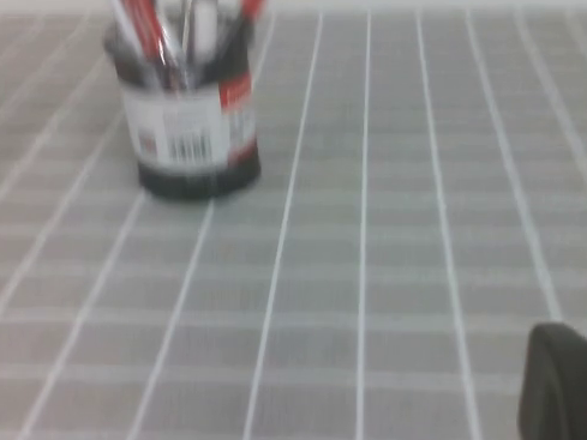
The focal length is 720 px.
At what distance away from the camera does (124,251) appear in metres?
0.429

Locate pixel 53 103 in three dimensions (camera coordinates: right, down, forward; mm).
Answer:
(-197, -96, 606)

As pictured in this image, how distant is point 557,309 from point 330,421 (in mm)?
135

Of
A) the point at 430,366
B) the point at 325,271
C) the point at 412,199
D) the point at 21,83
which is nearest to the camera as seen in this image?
the point at 430,366

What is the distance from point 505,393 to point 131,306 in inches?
7.66

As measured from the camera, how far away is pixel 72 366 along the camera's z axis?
1.155 ft

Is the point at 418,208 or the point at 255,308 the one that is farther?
the point at 418,208

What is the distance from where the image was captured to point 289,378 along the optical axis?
33.6 centimetres

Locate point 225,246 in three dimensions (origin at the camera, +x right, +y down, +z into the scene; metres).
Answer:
(-0.040, 0.016, 0.427)

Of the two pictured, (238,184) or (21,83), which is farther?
(21,83)

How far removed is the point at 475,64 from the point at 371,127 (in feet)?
0.477

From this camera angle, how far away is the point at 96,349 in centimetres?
36.0

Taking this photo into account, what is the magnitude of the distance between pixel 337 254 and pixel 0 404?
0.189 meters

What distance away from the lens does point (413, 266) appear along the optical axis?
1.317 ft

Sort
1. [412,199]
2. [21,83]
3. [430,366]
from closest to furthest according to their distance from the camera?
[430,366] → [412,199] → [21,83]

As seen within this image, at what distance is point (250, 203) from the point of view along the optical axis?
18.32 inches

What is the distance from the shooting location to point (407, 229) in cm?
43.2

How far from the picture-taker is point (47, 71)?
66.4cm

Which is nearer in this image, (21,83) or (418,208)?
(418,208)

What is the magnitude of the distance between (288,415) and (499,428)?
9.0 cm

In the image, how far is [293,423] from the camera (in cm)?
31.4

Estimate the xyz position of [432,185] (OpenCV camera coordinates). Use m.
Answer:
(0.091, -0.023, 0.472)

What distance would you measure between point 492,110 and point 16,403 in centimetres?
39.2
